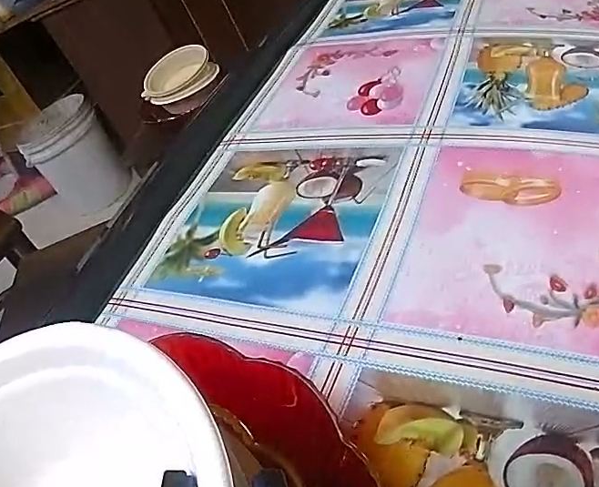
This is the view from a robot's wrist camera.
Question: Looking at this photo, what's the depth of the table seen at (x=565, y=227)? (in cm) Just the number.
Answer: 25.1

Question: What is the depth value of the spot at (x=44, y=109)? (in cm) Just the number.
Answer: 193.0

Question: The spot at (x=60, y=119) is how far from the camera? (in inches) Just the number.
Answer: 70.2

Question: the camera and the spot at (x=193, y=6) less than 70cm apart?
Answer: No

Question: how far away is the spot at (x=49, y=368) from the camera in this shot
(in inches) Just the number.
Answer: 6.2

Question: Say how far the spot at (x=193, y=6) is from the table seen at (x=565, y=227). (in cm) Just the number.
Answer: 138.7

